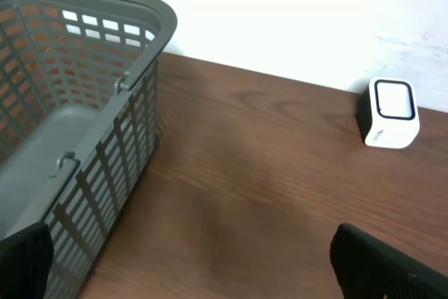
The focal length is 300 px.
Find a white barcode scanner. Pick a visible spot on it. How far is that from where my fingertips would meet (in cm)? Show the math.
Where the fingertips would meet: at (187, 240), depth ≈ 9.5 cm
White barcode scanner: at (388, 118), depth ≈ 55.3 cm
Ahead = object depth − fingertip depth = 55.3 − 9.5 = 45.8 cm
Right of the fingertips ≈ 37.6 cm
Down from the fingertips ≈ -6.7 cm
Straight-line distance = √(ahead² + right² + down²) = √(45.8² + 37.6² + (-6.7)²) = 59.6 cm
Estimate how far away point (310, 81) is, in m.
0.705
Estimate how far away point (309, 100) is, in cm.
66.8
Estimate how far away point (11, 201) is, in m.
0.487
